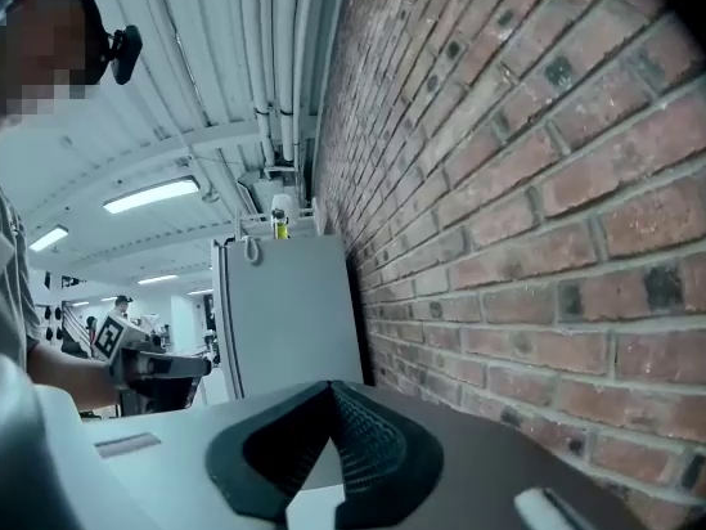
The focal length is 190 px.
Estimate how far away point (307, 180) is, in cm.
210.9
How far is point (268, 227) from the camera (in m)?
1.355
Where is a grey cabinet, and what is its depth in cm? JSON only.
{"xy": [289, 309], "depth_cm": 74.9}
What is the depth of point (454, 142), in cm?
25.2
